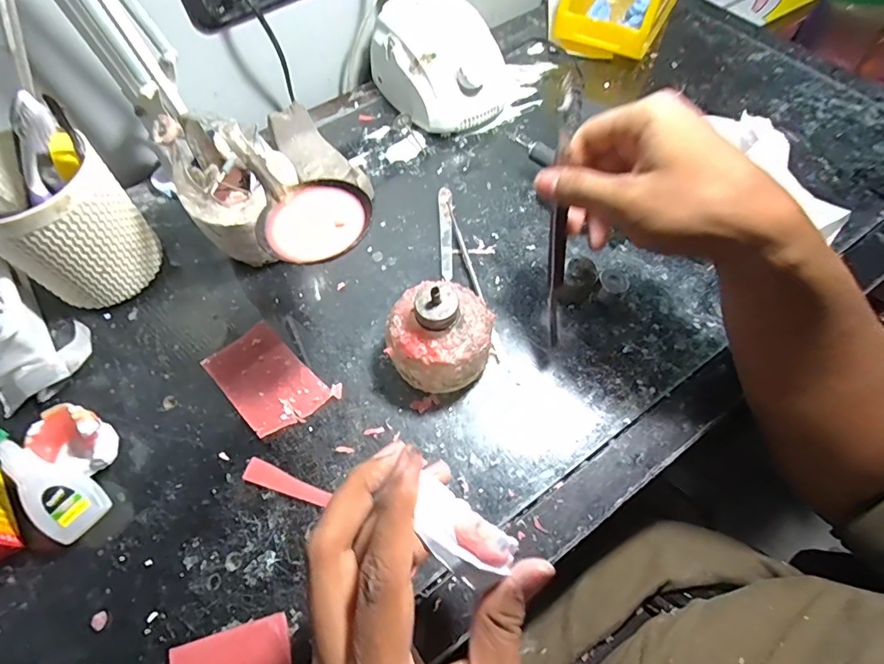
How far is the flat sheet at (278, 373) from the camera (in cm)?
35.3
